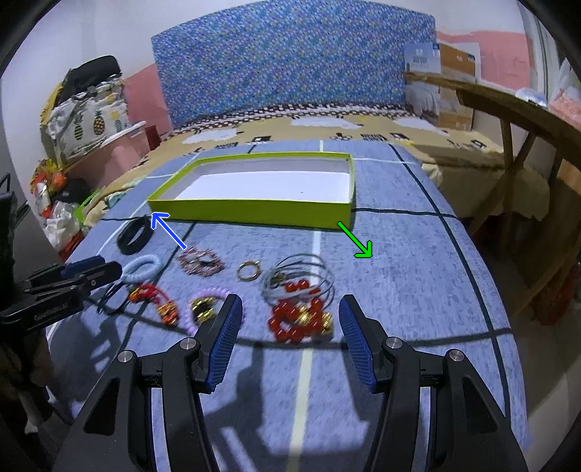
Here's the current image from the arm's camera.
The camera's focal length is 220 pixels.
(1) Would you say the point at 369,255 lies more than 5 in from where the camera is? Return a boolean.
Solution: True
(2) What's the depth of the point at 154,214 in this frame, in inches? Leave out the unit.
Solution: 11.2
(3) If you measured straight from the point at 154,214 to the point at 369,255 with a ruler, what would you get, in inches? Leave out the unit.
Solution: 11.5
